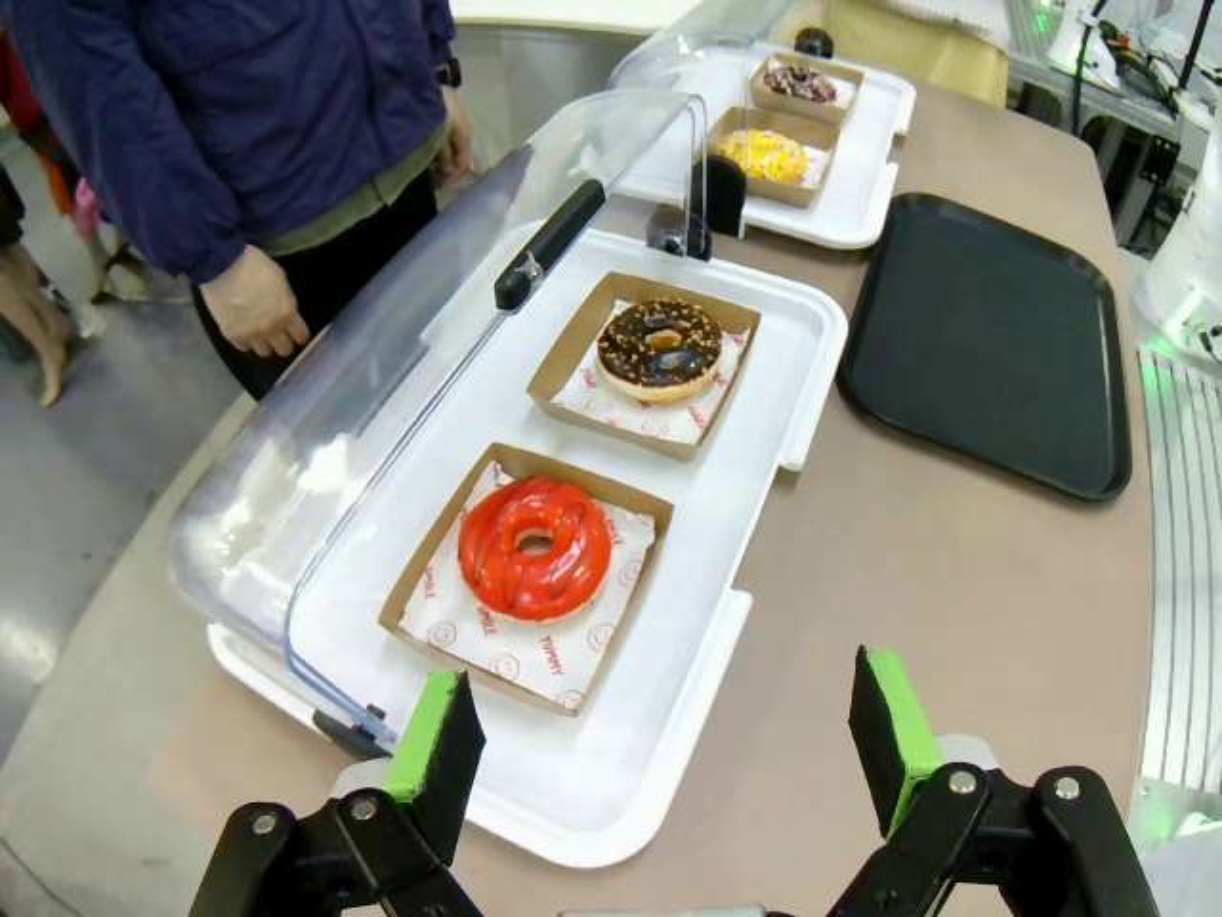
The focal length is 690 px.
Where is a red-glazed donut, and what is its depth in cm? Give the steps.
Position in the image: (527, 587)
Edge pixels: (459, 549), (610, 549)
Span in pixels = 610 - 459 = 151 px
Physical span ≈ 9.1 cm
Distance = focal length * physical span / span in pixels = 690 * 9.1 / 151 = 41.6 cm
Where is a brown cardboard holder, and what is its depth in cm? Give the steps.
Position in the image: (524, 463)
Edge pixels: (434, 523), (629, 621)
Span in pixels = sqrt((629 - 434)^2 + (621 - 523)^2) = 218 px
Physical span ≈ 13.8 cm
Distance = focal length * physical span / span in pixels = 690 * 13.8 / 218 = 43.7 cm
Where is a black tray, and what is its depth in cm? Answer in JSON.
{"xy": [982, 348], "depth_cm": 53.9}
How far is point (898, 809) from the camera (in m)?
0.10
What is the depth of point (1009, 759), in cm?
35.8
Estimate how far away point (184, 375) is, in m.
1.87
